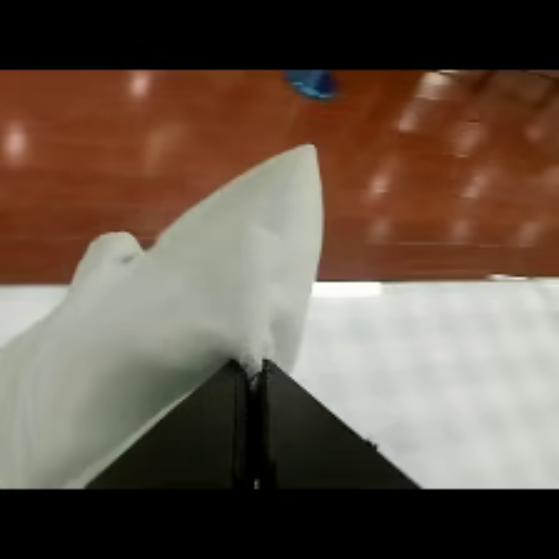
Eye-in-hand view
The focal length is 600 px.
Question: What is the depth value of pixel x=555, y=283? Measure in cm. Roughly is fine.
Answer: Around 104cm.

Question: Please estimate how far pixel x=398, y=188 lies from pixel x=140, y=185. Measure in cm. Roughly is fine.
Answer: Somewhere around 46cm.

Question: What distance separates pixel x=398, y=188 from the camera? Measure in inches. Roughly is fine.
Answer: Roughly 41in from the viewpoint.

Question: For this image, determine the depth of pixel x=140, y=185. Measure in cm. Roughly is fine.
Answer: 81cm.

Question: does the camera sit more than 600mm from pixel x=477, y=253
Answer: yes

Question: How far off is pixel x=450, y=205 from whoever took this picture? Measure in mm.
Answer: Its depth is about 1058mm.

